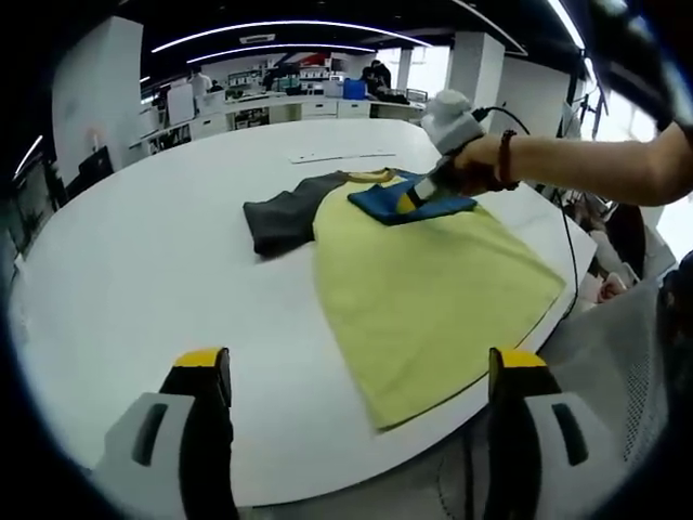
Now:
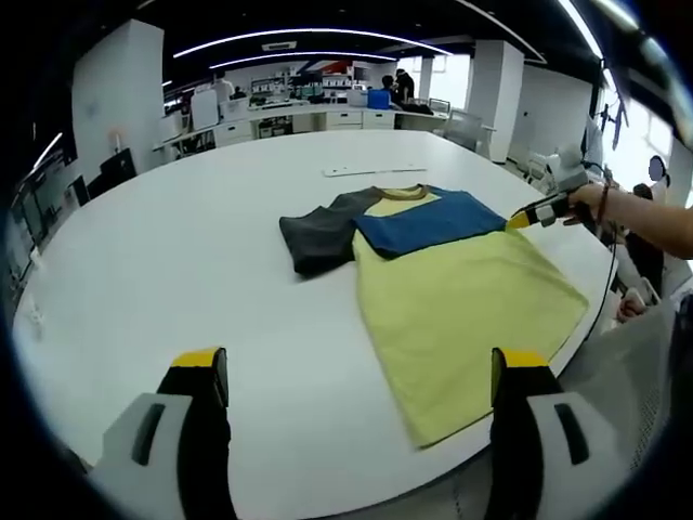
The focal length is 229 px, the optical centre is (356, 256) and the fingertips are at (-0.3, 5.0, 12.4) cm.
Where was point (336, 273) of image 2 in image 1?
[295, 253]
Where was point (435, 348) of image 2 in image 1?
[396, 327]
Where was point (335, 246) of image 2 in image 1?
[295, 227]
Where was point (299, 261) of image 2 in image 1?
[259, 242]
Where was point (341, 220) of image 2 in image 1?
[303, 203]
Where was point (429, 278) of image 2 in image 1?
[389, 257]
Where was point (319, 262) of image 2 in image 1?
[279, 242]
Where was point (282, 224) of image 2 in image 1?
[245, 209]
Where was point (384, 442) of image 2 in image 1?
[346, 426]
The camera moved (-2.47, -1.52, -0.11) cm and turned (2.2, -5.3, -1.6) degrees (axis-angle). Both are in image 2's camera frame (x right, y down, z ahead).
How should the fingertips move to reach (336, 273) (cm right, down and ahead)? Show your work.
Match in image 1: (295, 253)
Lens distortion: small
With the camera's turn undone = (295, 253) rotated by (-2.2, 5.3, 1.6) degrees = (317, 260)
Parallax in x = 317 - 336 = -19 px
Pixels from centre = 317 - 356 = -39 px
Depth = (focal length * move right - pixels from centre * move ahead) / parallax = (229 * (-2.47) - (-39) * (-0.11)) / (-19) = (-565.63 - 4.29) / (-19) = -569.92 / (-19) = 30.0 cm
Right of the camera = (x - centre x) * depth / focal length = (336 - 356) * 30.0 / 229 = -2.6 cm
Down from the camera = (y - centre y) * depth / focal length = (273 - 256) * 30.0 / 229 = 2.2 cm
From the fingertips = (right, down, depth) - fingertips = (-2.6, 2.2, 30.0) - (-0.3, 5.0, 12.4) = (-2.3, -2.8, 17.6) cm
Between the fingers? no
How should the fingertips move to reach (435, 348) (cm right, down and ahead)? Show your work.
Match in image 1: (396, 327)
Lens distortion: too large to triangulate
Depth by eye ~ 21.2 cm
Right of the camera ~ 8.1 cm
Down from the camera ~ 9.5 cm
From the fingertips = (right, down, depth) - fingertips = (8.1, 9.5, 21.2) - (-0.3, 5.0, 12.4) = (8.4, 4.5, 8.8) cm
Between the fingers? no
